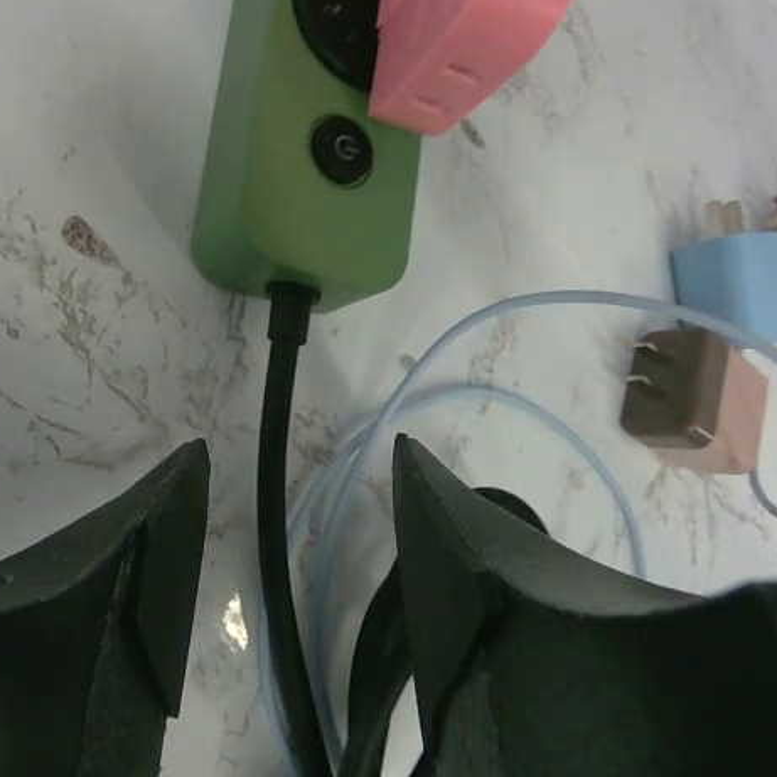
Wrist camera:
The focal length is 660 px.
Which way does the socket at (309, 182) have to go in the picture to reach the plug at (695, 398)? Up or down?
Down
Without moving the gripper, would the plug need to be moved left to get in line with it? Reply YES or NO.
YES
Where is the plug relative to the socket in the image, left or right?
Right
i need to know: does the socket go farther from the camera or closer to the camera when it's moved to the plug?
Farther
